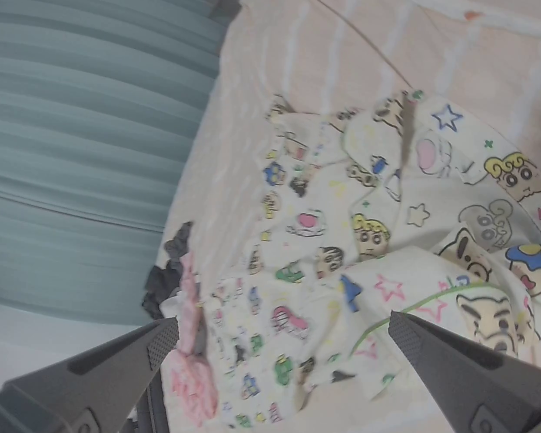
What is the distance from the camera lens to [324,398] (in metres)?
0.225

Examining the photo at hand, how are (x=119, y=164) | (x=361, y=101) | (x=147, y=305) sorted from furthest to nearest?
1. (x=119, y=164)
2. (x=147, y=305)
3. (x=361, y=101)

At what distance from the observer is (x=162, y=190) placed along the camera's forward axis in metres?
1.590

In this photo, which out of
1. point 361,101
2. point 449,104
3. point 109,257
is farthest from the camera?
point 109,257

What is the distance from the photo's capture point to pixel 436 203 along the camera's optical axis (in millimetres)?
164

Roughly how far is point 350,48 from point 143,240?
199.1 cm

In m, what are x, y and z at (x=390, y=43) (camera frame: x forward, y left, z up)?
(0.188, -0.132, 0.190)

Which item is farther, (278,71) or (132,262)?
(132,262)

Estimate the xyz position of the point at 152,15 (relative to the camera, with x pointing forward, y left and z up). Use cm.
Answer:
(95.0, 71.6, 117.9)

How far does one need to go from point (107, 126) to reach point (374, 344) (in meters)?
1.679

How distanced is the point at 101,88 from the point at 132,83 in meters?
0.202

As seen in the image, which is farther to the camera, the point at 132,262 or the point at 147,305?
the point at 132,262

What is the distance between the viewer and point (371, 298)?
168 mm

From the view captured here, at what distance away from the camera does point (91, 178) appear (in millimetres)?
1330

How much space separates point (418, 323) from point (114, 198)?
187.3 cm

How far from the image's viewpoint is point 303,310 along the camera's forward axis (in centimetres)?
25.4

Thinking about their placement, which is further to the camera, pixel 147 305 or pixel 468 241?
pixel 147 305

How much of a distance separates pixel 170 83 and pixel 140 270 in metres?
1.620

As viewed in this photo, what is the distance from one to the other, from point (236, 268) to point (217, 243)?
192 millimetres

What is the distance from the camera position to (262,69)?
346 mm

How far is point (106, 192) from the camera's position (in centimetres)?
142.9

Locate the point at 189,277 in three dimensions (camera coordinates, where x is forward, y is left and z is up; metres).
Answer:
(0.709, 0.268, -0.201)

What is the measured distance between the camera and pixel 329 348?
22.0cm
